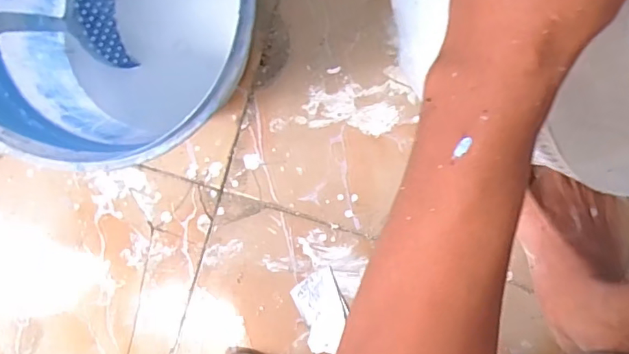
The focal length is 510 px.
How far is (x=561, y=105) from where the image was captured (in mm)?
482

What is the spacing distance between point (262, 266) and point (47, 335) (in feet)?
0.832

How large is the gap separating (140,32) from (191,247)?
8.57 inches

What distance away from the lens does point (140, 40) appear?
463mm

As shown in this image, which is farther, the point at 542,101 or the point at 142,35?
the point at 142,35

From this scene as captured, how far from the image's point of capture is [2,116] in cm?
32.9

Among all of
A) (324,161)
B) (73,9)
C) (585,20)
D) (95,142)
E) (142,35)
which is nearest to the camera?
(585,20)

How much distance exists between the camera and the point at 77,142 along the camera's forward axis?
1.169 feet

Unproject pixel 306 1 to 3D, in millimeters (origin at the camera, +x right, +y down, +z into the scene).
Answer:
(-8, -169, 491)

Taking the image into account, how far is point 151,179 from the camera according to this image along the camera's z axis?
50.7 cm

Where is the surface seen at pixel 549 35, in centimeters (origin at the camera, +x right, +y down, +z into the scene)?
(9.7, -5.8, 21.9)

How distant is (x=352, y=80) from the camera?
0.499m

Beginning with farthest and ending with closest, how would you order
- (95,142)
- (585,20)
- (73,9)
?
1. (73,9)
2. (95,142)
3. (585,20)

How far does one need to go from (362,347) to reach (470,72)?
0.438 feet

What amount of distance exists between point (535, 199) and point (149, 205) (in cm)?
37.1

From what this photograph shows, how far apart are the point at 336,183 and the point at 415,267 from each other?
28.4 cm

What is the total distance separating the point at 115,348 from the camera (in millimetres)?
530

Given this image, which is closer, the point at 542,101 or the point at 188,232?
the point at 542,101

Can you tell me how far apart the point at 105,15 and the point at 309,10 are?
0.621 feet

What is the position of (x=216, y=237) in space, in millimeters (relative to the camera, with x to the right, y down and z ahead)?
(-103, 63, 519)

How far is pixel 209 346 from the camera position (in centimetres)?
53.6

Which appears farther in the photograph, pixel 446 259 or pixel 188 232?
pixel 188 232

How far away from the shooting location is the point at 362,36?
49.4 cm
